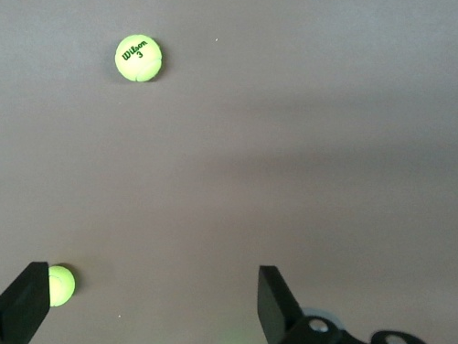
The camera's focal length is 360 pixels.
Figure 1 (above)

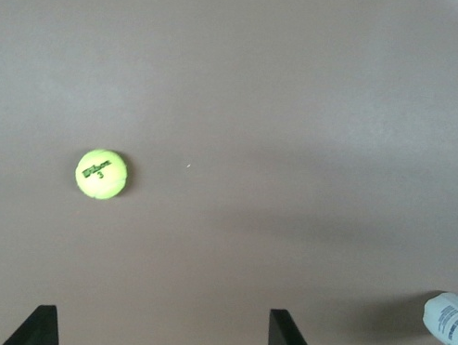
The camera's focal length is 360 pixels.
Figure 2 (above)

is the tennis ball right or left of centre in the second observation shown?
Left
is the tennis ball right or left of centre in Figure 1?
Left
